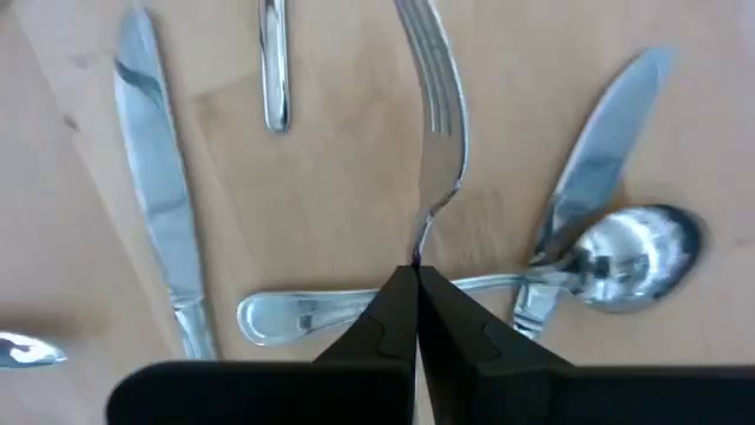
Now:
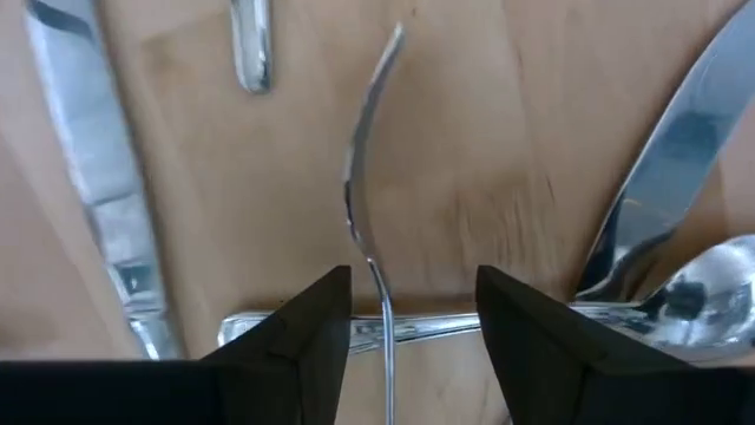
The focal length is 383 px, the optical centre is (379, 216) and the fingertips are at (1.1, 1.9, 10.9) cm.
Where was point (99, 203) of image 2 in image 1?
[154, 212]
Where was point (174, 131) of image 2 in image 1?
[217, 166]
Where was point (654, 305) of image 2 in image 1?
[577, 269]
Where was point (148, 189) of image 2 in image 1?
[194, 208]
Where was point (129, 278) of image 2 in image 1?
[174, 273]
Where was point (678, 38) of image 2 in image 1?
[583, 89]
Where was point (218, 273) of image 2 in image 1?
[244, 267]
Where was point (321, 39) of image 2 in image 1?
[325, 92]
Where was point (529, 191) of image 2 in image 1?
[485, 200]
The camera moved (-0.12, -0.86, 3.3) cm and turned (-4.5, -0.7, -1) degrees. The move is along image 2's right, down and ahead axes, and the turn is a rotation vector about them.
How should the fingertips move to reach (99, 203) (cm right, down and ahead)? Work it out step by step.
Match in image 1: (154, 212)
Lens distortion: small
Corrected for the turn = (154, 212) rotated by (4.5, 0.7, 1) degrees = (160, 178)
Shift in x = 160 - 99 = 61 px
Pixels from centre = 160 - 379 = -219 px
Depth = (focal length * move right - pixels from centre * move ahead) / shift = (383 * (-0.12) - (-219) * 3.3) / 61 = (-45.96 - (-722.7)) / 61 = 676.74 / 61 = 11.1 cm
Right of the camera = (x - centre x) * depth / focal length = (99 - 379) * 11.1 / 383 = -8.1 cm
Down from the camera = (y - centre y) * depth / focal length = (203 - 216) * 11.1 / 383 = -0.4 cm
From the fingertips = (right, down, depth) - fingertips = (-8.1, -0.4, 11.1) - (1.1, 1.9, 10.9) = (-9.2, -2.3, 0.2) cm
Between the fingers? no
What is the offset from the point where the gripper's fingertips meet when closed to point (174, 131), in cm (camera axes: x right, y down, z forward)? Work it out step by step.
Match in image 1: (217, 166)
Lens distortion: small
Corrected for the turn = (217, 166) rotated by (4.5, 0.7, 1) degrees = (221, 133)
Shift in x = 221 - 174 = 47 px
Pixels from centre = 221 - 379 = -158 px
Depth = (focal length * move right - pixels from centre * move ahead) / shift = (383 * (-0.12) - (-158) * 3.3) / 47 = (-45.96 - (-521.4)) / 47 = 475.44 / 47 = 10.1 cm
Right of the camera = (x - centre x) * depth / focal length = (174 - 379) * 10.1 / 383 = -5.4 cm
Down from the camera = (y - centre y) * depth / focal length = (131 - 216) * 10.1 / 383 = -2.2 cm
From the fingertips = (right, down, depth) - fingertips = (-5.4, -2.2, 10.1) - (1.1, 1.9, 10.9) = (-6.5, -4.1, -0.8) cm
Between the fingers? no
